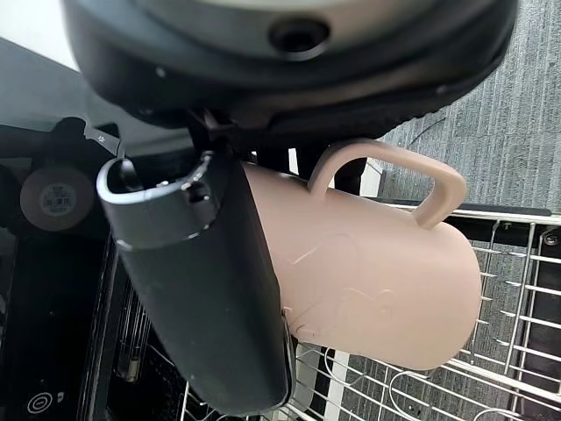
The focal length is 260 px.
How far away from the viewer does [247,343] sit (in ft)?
0.217

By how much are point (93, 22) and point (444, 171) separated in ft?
0.332

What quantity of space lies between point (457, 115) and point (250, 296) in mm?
828

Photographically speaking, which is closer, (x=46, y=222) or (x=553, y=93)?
(x=46, y=222)

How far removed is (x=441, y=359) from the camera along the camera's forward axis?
0.113 m

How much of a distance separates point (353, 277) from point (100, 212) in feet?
0.603

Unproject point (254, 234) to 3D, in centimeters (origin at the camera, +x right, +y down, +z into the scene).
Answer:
(-0.6, 0.4, 6.6)

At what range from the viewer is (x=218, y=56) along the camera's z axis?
0.041 meters

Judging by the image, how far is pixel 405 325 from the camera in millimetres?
106

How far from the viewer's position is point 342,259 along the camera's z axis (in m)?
0.096

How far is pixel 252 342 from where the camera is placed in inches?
2.62

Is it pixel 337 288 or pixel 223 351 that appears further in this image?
pixel 337 288

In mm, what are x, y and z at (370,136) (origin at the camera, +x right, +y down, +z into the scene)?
(26, -24, 76)

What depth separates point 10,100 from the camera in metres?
0.144

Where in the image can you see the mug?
(368, 277)

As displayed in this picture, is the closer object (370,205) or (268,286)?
(268,286)

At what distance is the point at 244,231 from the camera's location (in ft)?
0.201

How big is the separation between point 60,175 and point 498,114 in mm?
842
